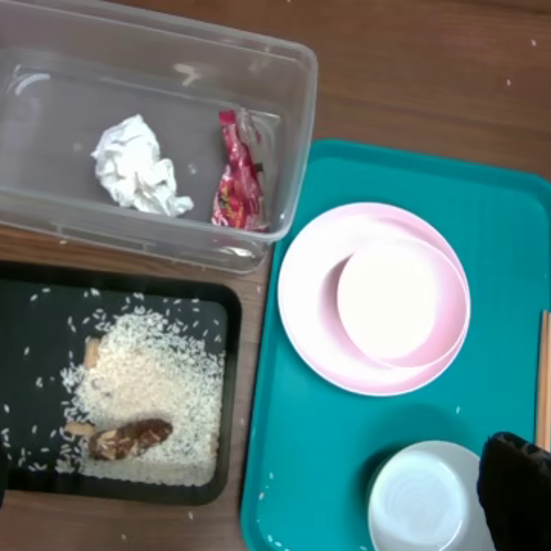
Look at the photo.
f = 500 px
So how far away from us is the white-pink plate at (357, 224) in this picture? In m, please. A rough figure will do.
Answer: That's 0.49 metres.
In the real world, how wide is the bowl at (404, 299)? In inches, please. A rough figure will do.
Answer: Close to 5 inches.
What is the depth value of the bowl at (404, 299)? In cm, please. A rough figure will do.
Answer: The bowl at (404, 299) sits about 48 centimetres away.
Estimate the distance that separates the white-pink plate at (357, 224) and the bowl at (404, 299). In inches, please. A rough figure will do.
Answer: approx 3 inches
